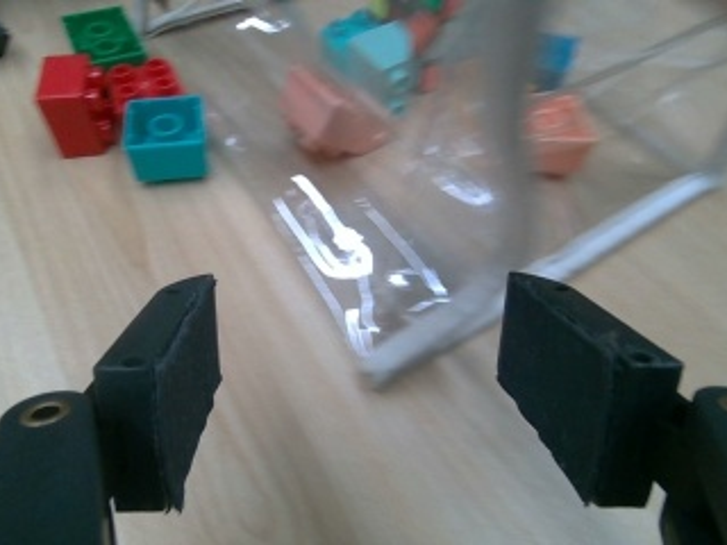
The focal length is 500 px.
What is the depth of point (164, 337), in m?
0.075
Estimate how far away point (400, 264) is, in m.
0.198
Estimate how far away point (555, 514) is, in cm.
14.8
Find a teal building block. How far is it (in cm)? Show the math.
Pixel: (166, 137)
Edge pixels: (161, 97), (168, 181)
Size in pixels = sqrt((168 - 161)^2 + (181 - 97)^2) = 84 px
Real size: about 3.7 cm
Distance from the camera = focal length * real size / size in pixels = 500 * 3.7 / 84 = 22.0 cm
